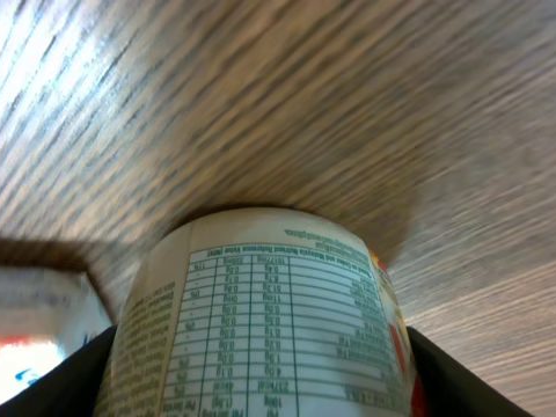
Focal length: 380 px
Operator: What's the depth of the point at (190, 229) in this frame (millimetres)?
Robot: 83
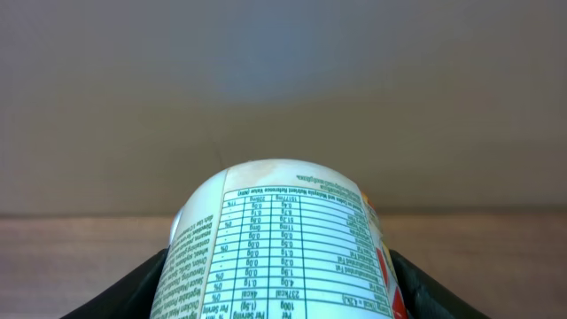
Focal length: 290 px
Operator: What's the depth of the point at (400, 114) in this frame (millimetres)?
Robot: 185
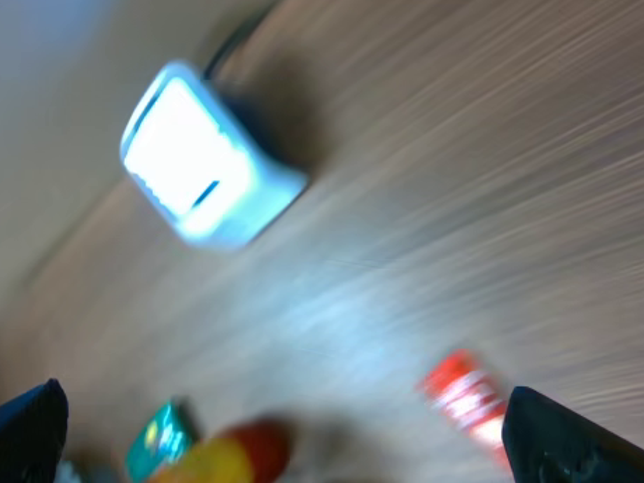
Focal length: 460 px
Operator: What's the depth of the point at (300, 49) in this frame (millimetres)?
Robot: 361
